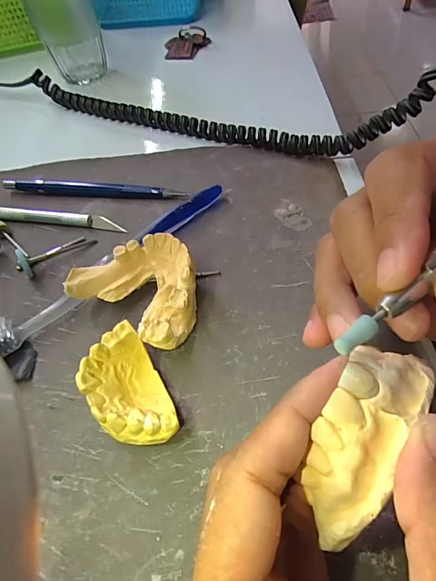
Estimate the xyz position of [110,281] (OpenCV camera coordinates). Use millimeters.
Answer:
(-58, -4, 210)

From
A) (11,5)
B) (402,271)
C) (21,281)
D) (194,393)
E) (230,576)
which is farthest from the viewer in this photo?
(11,5)

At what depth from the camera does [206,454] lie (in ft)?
0.51

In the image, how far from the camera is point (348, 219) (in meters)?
0.13

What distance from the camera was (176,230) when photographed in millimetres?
248

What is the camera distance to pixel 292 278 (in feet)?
0.70

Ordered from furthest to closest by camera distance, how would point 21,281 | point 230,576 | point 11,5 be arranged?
point 11,5 > point 21,281 > point 230,576

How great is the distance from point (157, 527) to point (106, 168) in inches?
10.13

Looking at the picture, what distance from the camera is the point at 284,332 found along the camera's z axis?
19.0 cm

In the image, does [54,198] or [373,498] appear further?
[54,198]

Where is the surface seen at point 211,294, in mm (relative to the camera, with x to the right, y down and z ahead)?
(-3, 3, 214)

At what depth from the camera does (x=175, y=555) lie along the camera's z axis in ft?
0.44

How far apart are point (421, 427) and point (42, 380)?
0.17 metres

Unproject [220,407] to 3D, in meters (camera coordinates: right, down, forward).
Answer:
(0.002, 0.055, 0.169)

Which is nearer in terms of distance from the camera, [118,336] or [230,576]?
[230,576]

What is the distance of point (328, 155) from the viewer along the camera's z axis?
278mm

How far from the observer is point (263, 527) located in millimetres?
82

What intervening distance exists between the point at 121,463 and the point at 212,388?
51 mm

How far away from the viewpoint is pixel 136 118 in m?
0.34

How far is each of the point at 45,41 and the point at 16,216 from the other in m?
0.22

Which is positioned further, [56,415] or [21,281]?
[21,281]

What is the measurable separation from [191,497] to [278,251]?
0.14 m

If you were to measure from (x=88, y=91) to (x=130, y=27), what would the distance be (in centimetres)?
15.0
